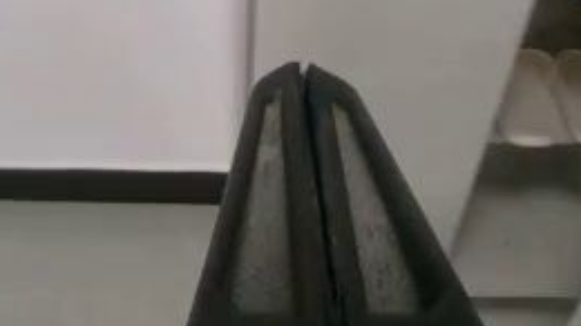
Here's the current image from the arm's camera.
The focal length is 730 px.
pixel (331, 27) distance to camera: 59.6 cm
depth reading for pixel (135, 322): 99.3 cm
3D dist pixel (135, 322) to pixel (541, 70): 61.1 cm
distance camera to pixel (369, 5): 58.4 cm
pixel (541, 70) observed depth: 85.0 cm
distance from camera to pixel (508, 114): 80.7 cm
pixel (479, 144) distance to camera: 71.7 cm
pixel (501, 251) depth: 95.7 cm
